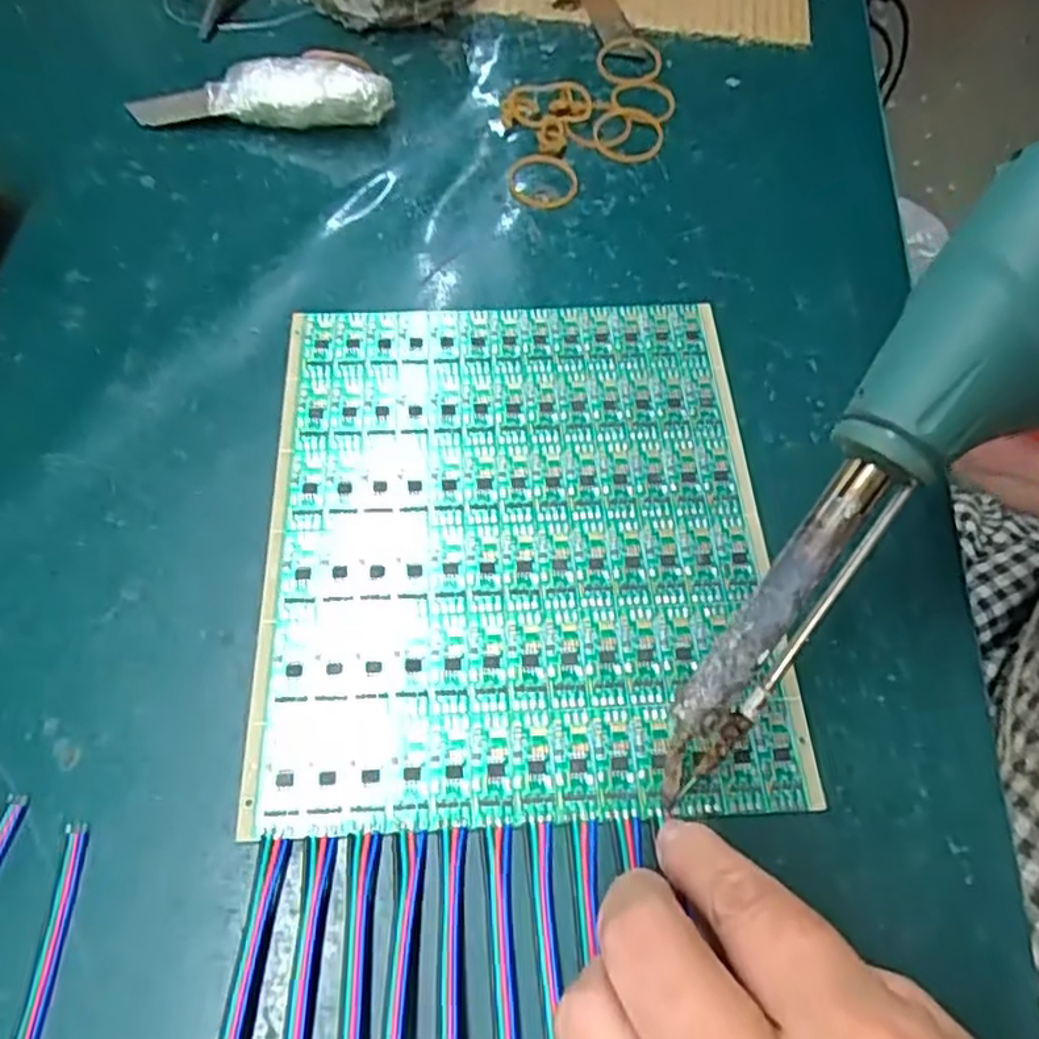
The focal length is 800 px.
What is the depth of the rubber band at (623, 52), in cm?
40.2
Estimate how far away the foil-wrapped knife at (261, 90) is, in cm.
37.0
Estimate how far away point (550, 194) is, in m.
0.360
